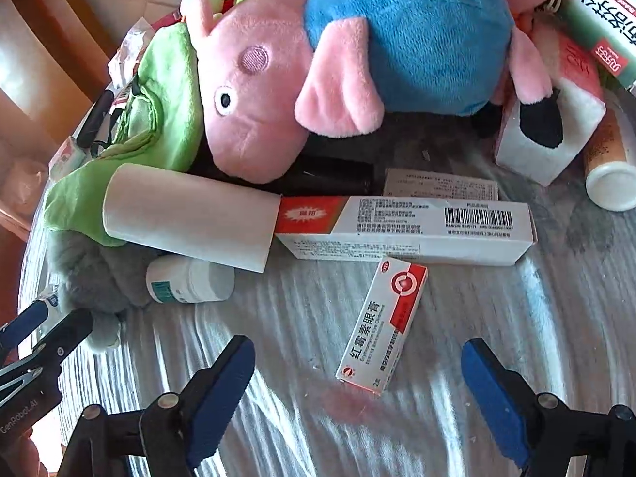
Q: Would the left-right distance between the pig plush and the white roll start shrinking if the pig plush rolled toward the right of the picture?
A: No.
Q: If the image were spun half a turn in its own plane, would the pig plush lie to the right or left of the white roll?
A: Left.
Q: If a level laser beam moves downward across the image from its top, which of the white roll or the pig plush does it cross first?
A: The pig plush.
